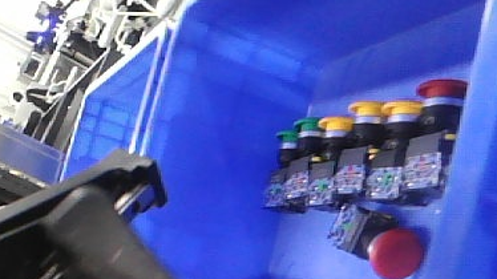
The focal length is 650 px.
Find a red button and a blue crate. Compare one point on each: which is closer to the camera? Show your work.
Red button: at (396, 253), depth ≈ 45.9 cm
Blue crate: at (358, 0), depth ≈ 52.2 cm
Depths: 45.9 < 52.2
Closer to the camera: red button
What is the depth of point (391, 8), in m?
0.522
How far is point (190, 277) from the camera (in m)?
0.631
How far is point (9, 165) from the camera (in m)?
1.036
